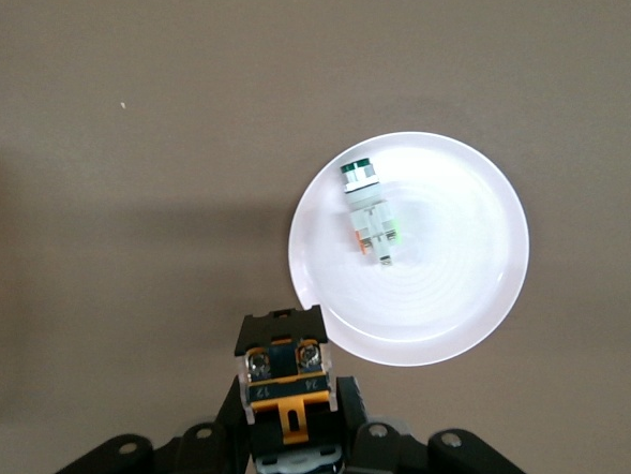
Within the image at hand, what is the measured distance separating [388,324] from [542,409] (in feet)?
0.50

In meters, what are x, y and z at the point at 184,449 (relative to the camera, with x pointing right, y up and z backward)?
(-0.034, -0.056, -0.108)

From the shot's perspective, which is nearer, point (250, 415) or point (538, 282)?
point (250, 415)

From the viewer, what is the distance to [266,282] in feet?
1.15

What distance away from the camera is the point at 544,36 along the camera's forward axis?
309 mm

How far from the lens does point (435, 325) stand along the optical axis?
34.1 centimetres

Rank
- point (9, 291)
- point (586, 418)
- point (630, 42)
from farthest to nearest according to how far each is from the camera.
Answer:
1. point (9, 291)
2. point (586, 418)
3. point (630, 42)

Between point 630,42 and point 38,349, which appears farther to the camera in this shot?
point 38,349

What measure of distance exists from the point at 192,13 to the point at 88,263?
0.22 meters

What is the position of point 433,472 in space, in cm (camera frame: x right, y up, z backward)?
(3.0, -5.9, -10.2)

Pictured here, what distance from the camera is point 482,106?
31.9 cm

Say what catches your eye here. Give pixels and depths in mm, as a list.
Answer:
- switch [286,374]: 123 mm
- plate [461,287]: 335 mm

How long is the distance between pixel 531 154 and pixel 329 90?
166mm

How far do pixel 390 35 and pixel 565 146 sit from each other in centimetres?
16.0

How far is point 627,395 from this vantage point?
33.8 centimetres

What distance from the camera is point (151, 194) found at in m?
0.35

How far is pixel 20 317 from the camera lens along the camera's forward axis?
370 mm

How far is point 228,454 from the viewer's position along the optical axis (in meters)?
0.12
